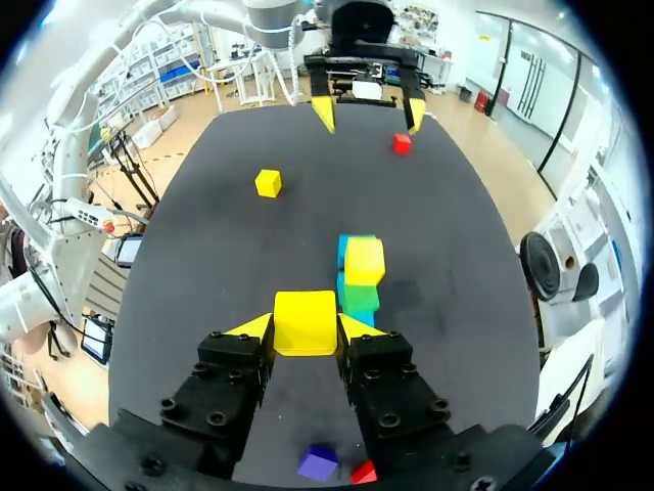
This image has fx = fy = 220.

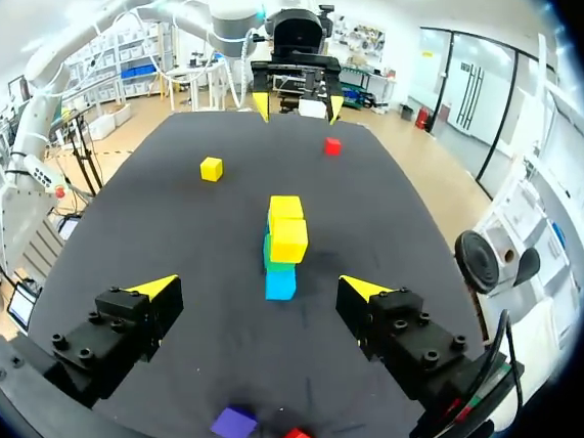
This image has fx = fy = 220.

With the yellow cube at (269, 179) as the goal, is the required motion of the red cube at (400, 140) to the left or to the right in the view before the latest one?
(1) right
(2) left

2

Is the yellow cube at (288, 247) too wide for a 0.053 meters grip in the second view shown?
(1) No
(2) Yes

1

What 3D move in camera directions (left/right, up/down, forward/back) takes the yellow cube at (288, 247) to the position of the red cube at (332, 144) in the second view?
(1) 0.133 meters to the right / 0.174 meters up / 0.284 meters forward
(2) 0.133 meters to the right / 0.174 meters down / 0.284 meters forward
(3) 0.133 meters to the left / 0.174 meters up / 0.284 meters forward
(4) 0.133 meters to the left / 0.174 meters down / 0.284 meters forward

1

